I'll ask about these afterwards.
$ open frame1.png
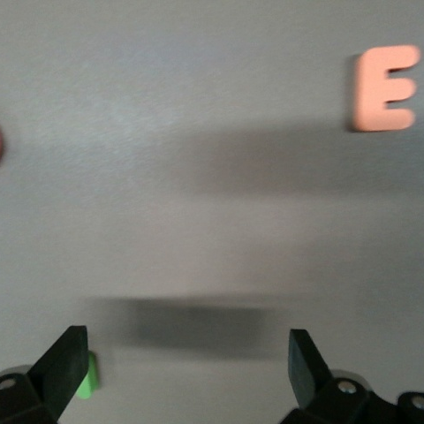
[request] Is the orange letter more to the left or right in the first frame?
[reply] right
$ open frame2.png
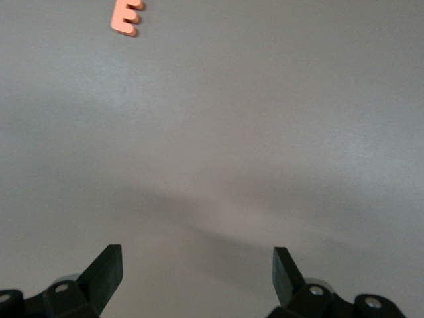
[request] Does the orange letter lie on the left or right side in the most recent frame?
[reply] left
